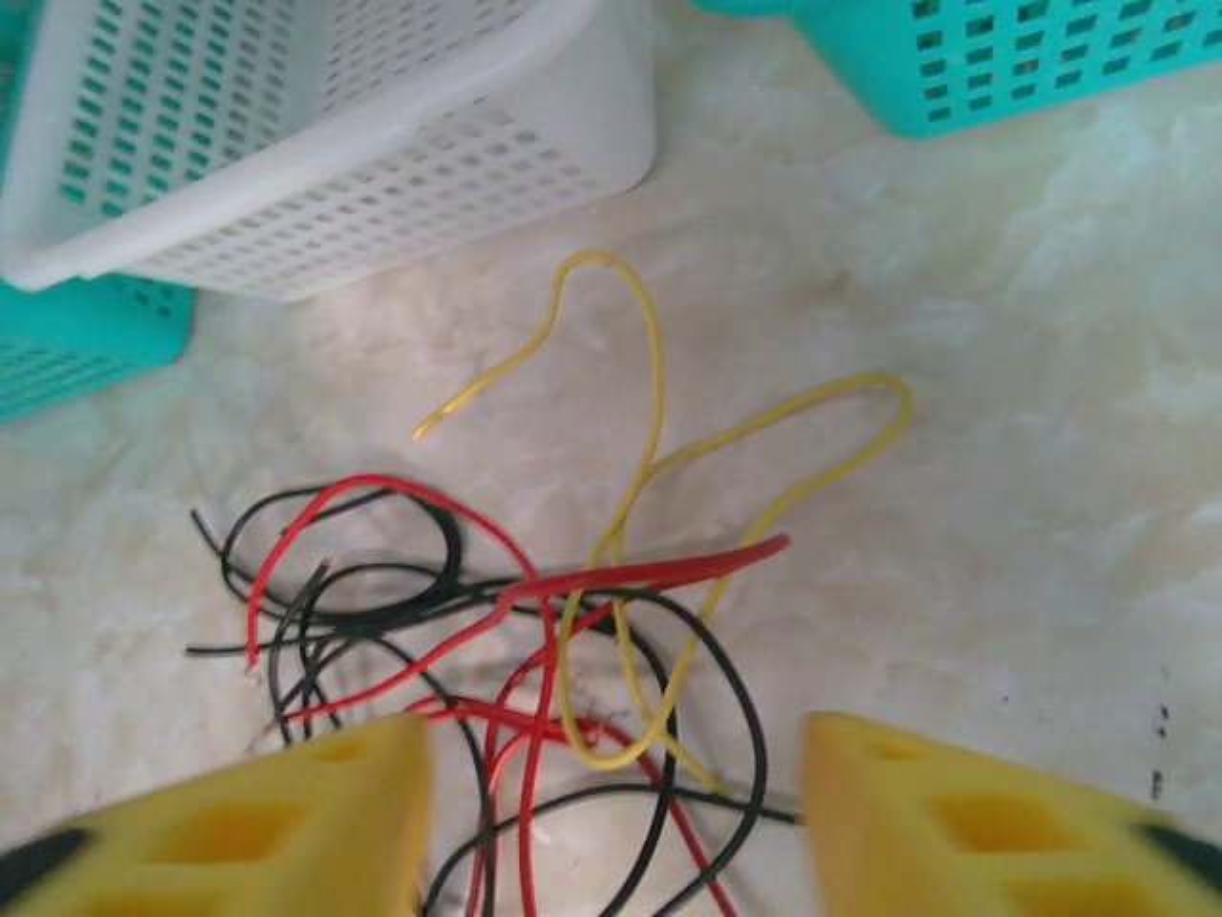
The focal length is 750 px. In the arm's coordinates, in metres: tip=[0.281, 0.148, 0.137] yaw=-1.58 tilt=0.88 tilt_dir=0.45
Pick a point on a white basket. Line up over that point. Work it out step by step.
White basket: at (337, 161)
Spot straight below the gripper: (837, 727)
Offset right in the picture ≈ -0.093 m
Offset up in the picture ≈ 0.141 m
Picture right, in the arm's axes = (cos(yaw), sin(yaw)) = (cos(-1.58), sin(-1.58)) = (-0.009, -1.000)
Picture up, in the arm's axes = (-sin(yaw), cos(yaw)) = (1.000, -0.009)
Move = offset right × picture right + offset up × picture up = -0.093 × (-0.009, -1.000) + 0.141 × (1.000, -0.009) = (0.142, 0.092) m
Goal = tip + move = (0.281, 0.148) + (0.142, 0.092) = (0.423, 0.240) m
Distance to move = √(0.142² + 0.092²) = 0.169 m
Lined up before moving (within 0.02 m)? 0.169 ≥ 0.02, so no
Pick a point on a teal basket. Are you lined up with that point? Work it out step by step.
Teal basket: at (936, 67)
Spot straight below the gripper: (837, 727)
Offset right in the picture ≈ 0.050 m
Offset up in the picture ≈ 0.157 m
Picture right, in the arm's axes = (cos(yaw), sin(yaw)) = (cos(-1.58), sin(-1.58)) = (-0.009, -1.000)
Picture up, in the arm's axes = (-sin(yaw), cos(yaw)) = (1.000, -0.009)
Move = offset right × picture right + offset up × picture up = 0.050 × (-0.009, -1.000) + 0.157 × (1.000, -0.009) = (0.157, -0.051) m
Goal = tip + move = (0.281, 0.148) + (0.157, -0.051) = (0.438, 0.097) m
Distance to move = √(0.157² + (-0.051)²) = 0.165 m
Lined up (within 0.02 m)? 0.165 ≥ 0.02, so no
